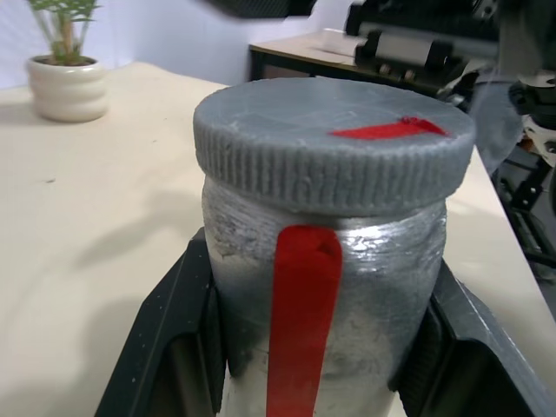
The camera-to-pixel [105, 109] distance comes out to fifty-seven centimetres.
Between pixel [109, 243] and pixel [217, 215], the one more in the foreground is pixel [217, 215].
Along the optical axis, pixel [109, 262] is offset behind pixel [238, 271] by twenty-four centimetres.
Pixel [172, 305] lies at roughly six centimetres from the camera.
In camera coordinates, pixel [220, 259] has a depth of six centimetres.
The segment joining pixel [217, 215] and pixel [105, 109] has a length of sixty centimetres.
